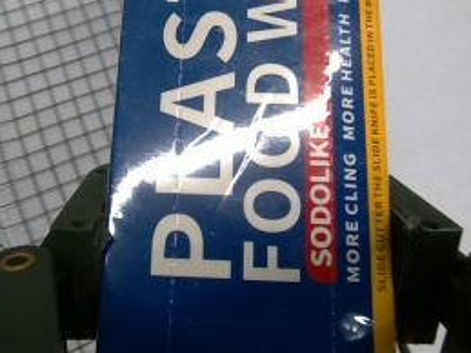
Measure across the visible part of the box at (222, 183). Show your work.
Physical span ≈ 5.6 cm
Edges: (110, 183), (386, 183)
Span in pixels = 386 - 110 = 276 px
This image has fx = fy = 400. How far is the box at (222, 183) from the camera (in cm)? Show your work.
Distance = focal length × physical span / span in pixels = 400 × 5.6 / 276 = 8.1 cm
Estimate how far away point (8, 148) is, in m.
0.243
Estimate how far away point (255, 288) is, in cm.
7.5
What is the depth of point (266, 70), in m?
0.084
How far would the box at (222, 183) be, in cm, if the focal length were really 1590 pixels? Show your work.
Distance = focal length × physical span / span in pixels = 1590 × 5.6 / 276 = 32.3 cm
